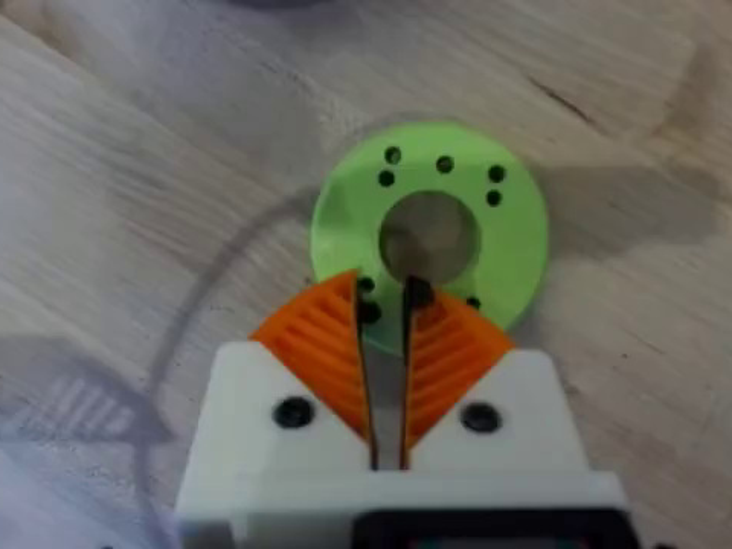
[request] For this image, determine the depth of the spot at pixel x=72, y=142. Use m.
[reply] 0.226 m
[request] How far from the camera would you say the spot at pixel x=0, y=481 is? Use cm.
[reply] 24.1 cm
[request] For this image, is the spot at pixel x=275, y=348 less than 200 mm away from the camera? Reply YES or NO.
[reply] YES
